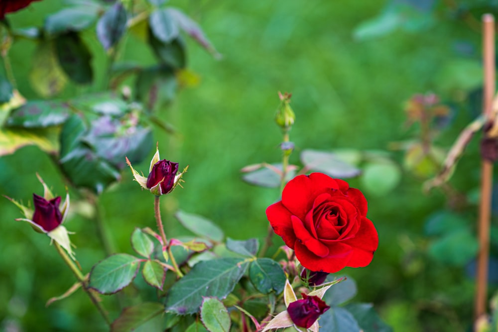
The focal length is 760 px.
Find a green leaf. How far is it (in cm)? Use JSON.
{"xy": [204, 284], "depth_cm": 55.2}
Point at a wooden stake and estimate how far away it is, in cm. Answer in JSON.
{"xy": [485, 168], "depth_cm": 82.2}
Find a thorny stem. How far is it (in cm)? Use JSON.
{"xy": [281, 189], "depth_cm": 63.3}
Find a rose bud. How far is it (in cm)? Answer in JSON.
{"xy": [48, 216], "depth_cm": 52.5}
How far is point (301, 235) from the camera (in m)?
0.490
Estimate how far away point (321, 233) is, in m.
0.498
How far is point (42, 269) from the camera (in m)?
1.128
